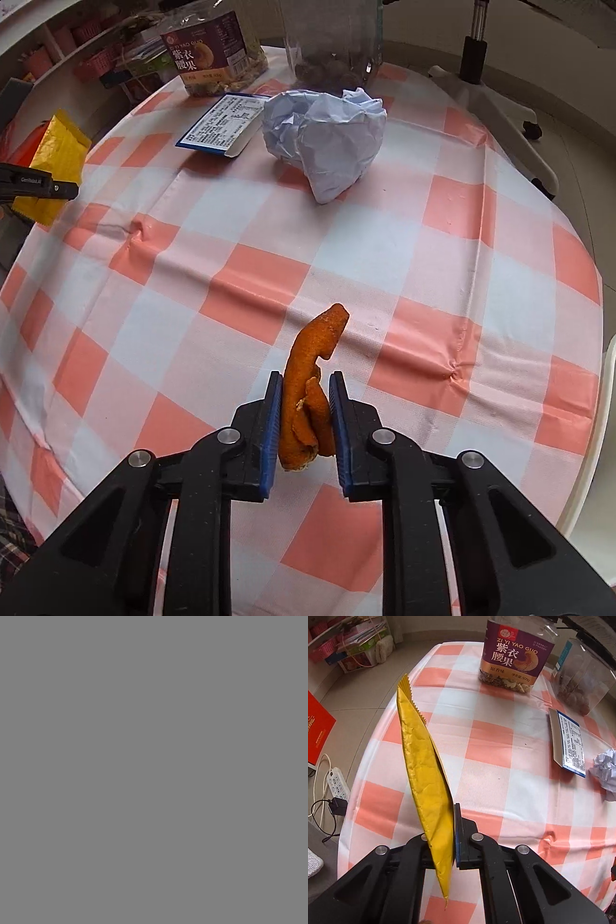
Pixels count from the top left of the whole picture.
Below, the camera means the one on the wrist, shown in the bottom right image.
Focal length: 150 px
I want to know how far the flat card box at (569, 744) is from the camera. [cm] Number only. 15.5
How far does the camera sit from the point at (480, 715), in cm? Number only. 18.9
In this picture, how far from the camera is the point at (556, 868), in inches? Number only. 5.0
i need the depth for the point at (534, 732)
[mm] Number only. 184
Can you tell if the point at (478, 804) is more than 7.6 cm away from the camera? yes
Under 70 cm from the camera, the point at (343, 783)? yes
